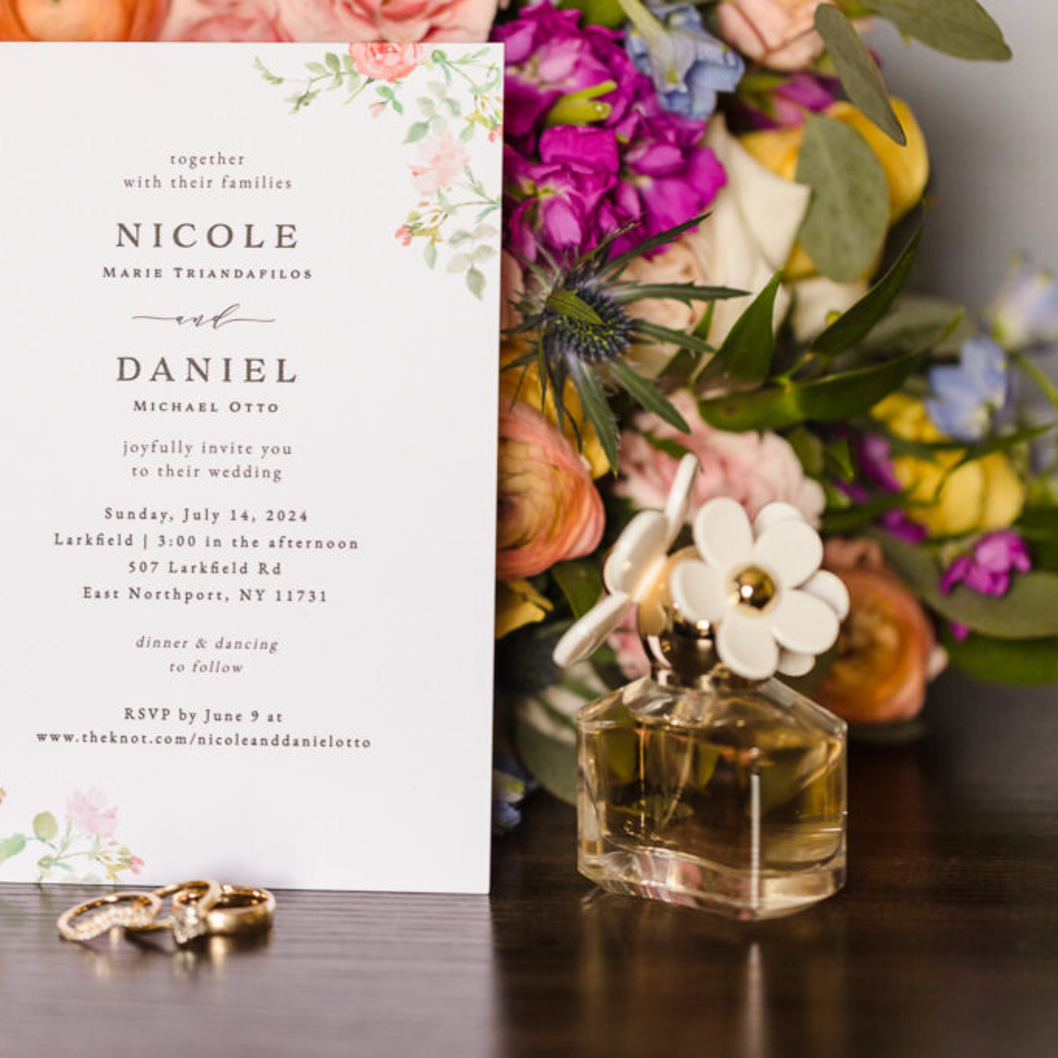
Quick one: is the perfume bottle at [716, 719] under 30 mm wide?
no
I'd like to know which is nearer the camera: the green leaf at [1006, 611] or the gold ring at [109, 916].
the gold ring
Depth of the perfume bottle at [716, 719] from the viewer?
411 mm
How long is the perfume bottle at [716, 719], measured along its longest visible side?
89 mm
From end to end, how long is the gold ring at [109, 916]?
21 mm
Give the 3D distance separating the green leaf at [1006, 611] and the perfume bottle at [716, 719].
142 mm
